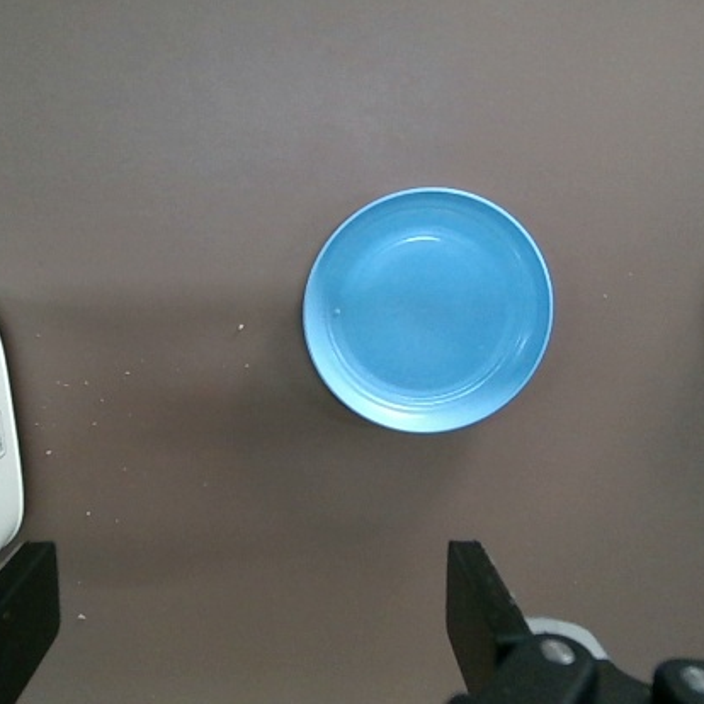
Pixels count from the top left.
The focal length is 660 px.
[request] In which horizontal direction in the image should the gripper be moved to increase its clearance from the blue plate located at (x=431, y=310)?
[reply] Left.
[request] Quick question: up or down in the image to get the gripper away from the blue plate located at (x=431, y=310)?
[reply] Down.
